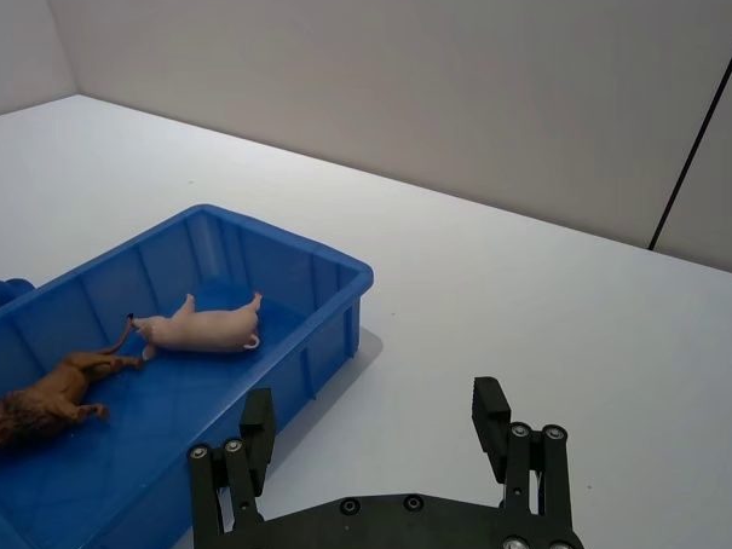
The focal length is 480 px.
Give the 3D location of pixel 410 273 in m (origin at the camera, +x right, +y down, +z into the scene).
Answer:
(0.041, -0.001, 0.443)

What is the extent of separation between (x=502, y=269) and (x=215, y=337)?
263 millimetres

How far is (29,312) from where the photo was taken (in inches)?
11.86

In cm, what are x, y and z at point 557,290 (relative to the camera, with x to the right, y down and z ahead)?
(16.9, 1.4, 42.2)

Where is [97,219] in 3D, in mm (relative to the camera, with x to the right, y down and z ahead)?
(-300, -62, 525)

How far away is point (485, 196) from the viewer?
544mm

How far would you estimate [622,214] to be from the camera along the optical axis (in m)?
0.475

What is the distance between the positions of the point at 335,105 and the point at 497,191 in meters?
0.222

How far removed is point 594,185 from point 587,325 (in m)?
0.162

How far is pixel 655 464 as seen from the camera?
294 millimetres

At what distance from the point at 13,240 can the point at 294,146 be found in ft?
1.131

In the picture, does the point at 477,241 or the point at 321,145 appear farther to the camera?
the point at 321,145

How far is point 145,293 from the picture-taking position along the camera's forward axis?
0.371 meters

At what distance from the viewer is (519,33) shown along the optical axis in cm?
43.5

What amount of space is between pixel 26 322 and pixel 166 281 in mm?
105

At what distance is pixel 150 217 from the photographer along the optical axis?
52.8 centimetres

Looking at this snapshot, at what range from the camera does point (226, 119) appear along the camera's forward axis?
69.2 cm

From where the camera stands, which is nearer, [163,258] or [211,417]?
[211,417]

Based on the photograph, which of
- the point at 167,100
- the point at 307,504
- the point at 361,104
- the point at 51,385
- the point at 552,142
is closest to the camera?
the point at 307,504

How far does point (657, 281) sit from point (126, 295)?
449 millimetres

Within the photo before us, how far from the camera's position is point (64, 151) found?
65.8 cm

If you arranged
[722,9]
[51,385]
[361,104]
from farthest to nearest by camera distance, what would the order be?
1. [361,104]
2. [722,9]
3. [51,385]

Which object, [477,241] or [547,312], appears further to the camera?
[477,241]
